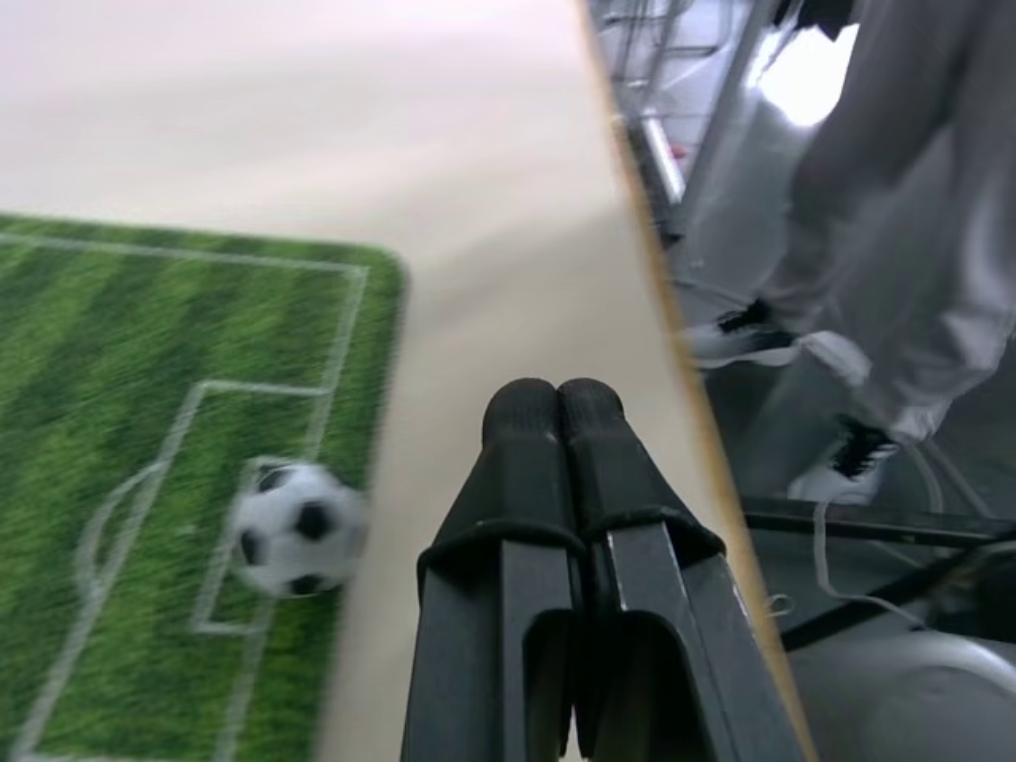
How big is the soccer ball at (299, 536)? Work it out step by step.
True span ≈ 2.5 cm
Edge pixels: (299, 464), (299, 596)
Span in pixels = 596 - 464 = 132 px
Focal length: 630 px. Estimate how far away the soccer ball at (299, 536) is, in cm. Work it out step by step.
Depth = focal length · true span / span in pixels = 630 · 2.5 / 132 = 11.9 cm
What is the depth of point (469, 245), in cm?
21.7
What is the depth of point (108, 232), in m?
0.213
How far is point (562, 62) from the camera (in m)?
0.344
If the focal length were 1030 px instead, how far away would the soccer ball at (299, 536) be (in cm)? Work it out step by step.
Depth = focal length · true span / span in pixels = 1030 · 2.5 / 132 = 19.5 cm
